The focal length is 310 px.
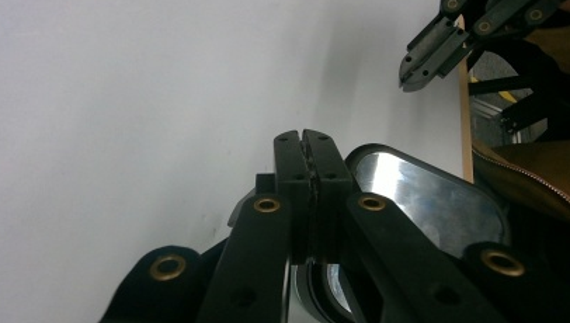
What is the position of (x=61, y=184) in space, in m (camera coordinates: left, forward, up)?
(0.127, 0.169, -0.013)

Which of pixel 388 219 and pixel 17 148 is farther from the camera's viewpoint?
pixel 17 148

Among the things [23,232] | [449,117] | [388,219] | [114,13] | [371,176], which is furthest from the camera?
[449,117]

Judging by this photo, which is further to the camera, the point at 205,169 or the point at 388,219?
the point at 205,169

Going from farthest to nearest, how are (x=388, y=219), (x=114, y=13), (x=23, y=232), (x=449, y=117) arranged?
(x=449, y=117) → (x=114, y=13) → (x=23, y=232) → (x=388, y=219)

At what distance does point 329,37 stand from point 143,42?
15.8 cm

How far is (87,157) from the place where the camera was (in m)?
0.18

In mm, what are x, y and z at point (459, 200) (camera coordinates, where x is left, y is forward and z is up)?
(-77, 135, -17)

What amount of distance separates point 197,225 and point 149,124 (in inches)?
2.93

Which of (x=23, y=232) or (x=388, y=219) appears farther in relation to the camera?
(x=23, y=232)

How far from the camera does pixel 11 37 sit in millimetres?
195

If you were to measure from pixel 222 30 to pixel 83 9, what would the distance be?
3.97 inches

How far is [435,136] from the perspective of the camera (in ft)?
0.88

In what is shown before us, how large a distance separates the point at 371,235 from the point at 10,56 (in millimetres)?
244

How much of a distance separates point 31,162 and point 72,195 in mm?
31

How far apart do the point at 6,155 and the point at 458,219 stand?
236mm

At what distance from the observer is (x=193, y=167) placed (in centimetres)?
19.5

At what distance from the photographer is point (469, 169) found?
10.33 inches

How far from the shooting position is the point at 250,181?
0.20m

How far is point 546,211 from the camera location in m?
0.29

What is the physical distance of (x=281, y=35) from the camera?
26.4cm

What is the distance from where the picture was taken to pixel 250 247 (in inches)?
2.49

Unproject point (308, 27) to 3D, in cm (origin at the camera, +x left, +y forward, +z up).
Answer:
(-2.1, 27.7, 12.2)
